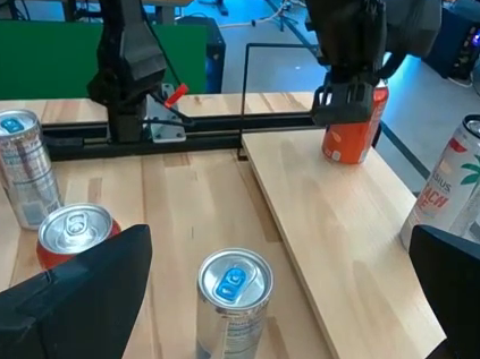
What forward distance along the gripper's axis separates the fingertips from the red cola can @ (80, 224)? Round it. Roughly 17 centimetres
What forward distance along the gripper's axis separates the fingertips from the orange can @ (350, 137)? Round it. Roughly 41 centimetres
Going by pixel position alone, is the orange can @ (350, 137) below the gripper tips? No
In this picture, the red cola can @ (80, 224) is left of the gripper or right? Left
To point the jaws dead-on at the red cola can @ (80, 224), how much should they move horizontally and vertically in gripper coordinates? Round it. Left 15 centimetres / down 8 centimetres
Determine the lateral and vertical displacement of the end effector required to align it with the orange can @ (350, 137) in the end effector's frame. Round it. Right 12 centimetres / down 7 centimetres
